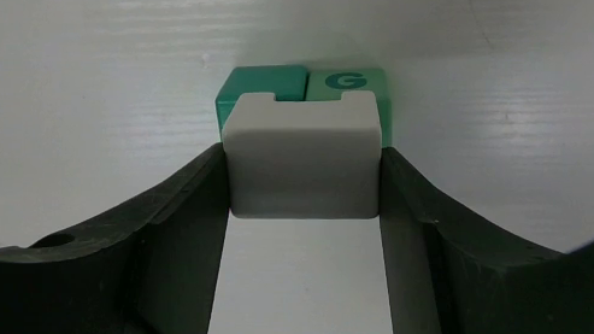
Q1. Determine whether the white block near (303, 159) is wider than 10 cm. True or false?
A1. false

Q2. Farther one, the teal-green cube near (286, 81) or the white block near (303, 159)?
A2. the teal-green cube

